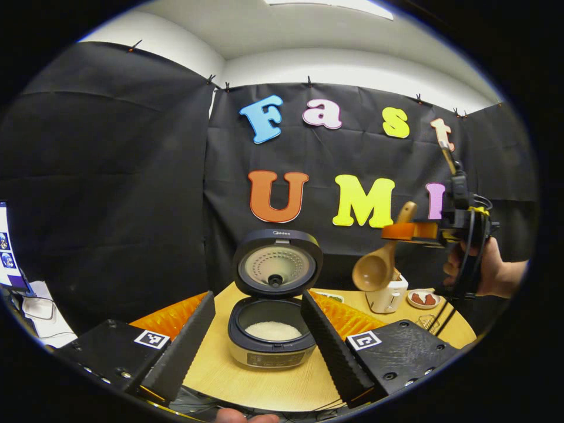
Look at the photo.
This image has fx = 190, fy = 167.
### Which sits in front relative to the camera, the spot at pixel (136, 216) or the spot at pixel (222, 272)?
The spot at pixel (136, 216).

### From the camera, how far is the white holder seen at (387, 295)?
52.9 cm.

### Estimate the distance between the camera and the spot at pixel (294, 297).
50.6 cm.

